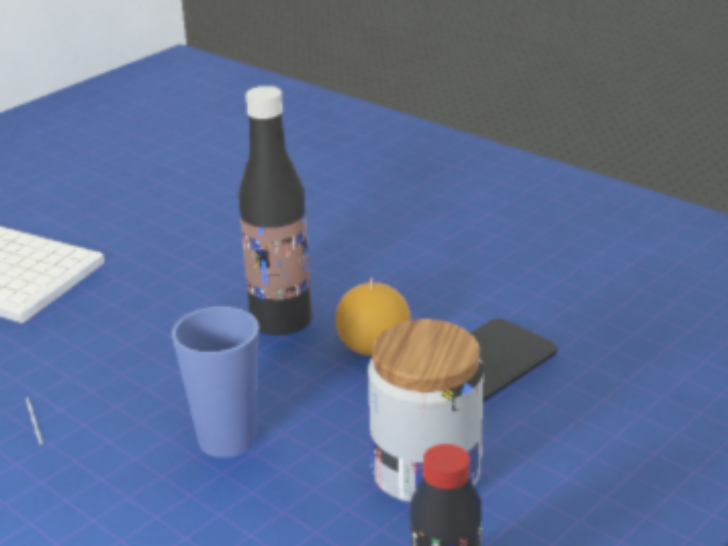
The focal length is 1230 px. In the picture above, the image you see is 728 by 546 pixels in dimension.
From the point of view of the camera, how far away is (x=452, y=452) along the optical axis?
80.3 centimetres

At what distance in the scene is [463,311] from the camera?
1.18 metres

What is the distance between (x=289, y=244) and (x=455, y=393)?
27.8cm

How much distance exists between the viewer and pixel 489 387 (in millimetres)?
1061

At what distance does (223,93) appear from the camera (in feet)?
5.51

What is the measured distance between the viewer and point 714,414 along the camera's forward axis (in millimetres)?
1034

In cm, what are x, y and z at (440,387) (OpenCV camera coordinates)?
(5.5, 8.2, 88.7)

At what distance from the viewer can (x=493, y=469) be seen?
97.9 centimetres

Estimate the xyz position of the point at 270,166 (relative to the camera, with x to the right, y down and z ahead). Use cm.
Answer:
(-8.2, -9.3, 107.8)

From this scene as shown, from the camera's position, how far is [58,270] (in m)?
1.24

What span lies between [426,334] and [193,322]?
0.637ft

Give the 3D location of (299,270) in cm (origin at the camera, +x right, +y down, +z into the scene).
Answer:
(-5.9, -0.2, 113.0)

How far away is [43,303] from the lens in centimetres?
120.6

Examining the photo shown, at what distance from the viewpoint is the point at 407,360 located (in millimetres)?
899
